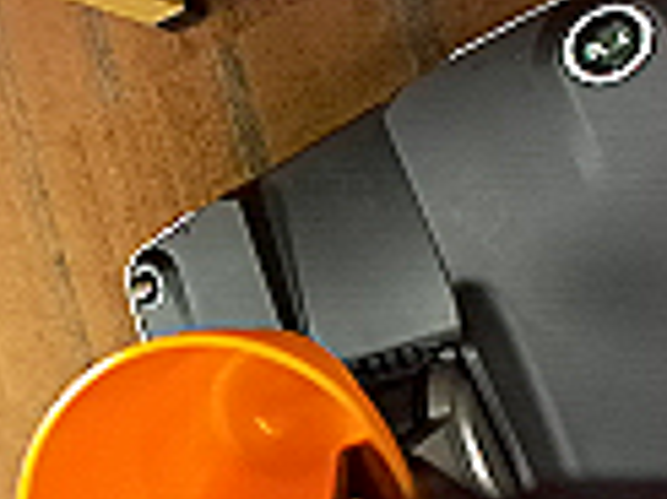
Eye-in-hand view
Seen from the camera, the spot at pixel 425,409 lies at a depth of 36.2 cm.
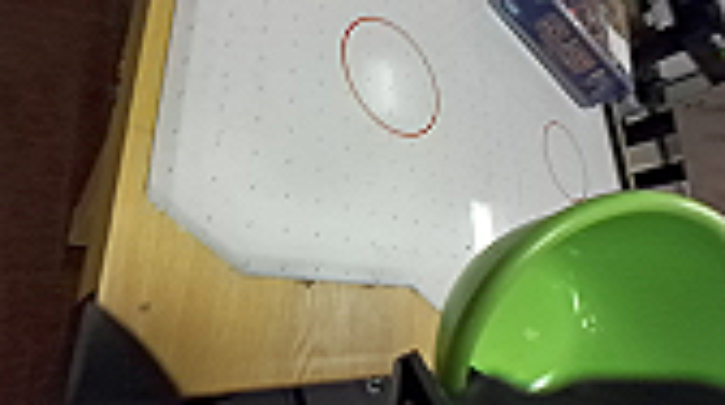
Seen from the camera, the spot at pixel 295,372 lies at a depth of 23.1 cm.
